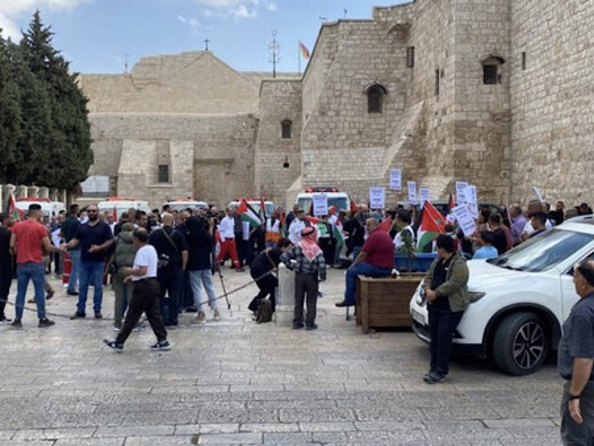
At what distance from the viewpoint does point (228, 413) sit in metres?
5.96

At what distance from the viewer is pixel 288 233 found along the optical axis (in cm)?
1699

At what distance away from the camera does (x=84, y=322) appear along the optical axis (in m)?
10.3

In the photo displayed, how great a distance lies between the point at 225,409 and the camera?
19.9 ft

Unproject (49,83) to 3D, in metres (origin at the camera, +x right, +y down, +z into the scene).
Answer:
(-13.97, -7.85, 39.80)

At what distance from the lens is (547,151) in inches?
834

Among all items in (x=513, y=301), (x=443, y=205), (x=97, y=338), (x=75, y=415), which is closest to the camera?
(x=75, y=415)

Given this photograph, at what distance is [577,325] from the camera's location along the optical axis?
3833 millimetres

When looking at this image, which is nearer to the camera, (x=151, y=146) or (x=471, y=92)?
(x=471, y=92)

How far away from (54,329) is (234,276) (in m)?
7.12

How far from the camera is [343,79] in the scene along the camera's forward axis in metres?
31.9

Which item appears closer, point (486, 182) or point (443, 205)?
point (443, 205)

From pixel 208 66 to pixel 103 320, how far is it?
54206 mm

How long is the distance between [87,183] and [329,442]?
1863 inches

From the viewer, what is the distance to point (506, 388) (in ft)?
22.3

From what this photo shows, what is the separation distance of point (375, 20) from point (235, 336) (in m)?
24.9

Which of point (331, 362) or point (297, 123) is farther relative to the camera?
point (297, 123)

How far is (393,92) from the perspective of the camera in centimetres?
3189

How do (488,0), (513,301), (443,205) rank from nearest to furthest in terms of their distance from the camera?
1. (513,301)
2. (443,205)
3. (488,0)

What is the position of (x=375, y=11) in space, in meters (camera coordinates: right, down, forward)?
(3.45, -9.34, 31.45)

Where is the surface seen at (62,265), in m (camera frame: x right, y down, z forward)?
(-5.54, 0.99, 16.69)

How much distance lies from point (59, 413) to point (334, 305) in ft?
21.2

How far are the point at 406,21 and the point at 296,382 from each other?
87.4 feet
